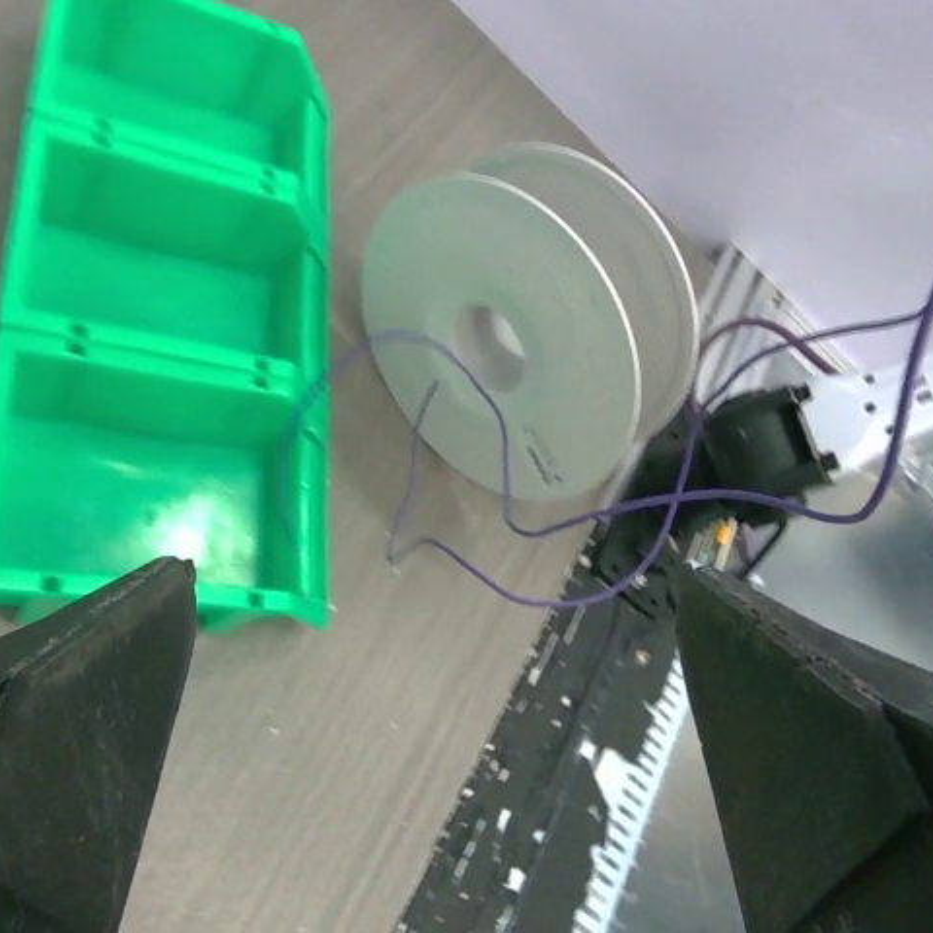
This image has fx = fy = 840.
**Question:** the depth at the spool at <518, 247>?
**Answer:** approx. 43.1cm

**Question:** From the fingertips, how far forward (along the gripper axis) is the green plastic bin at <140, 457>?
**Answer:** approx. 22.2cm

**Question:** To grab the spool at <518, 247>, do I steer left or right?
**Answer:** right

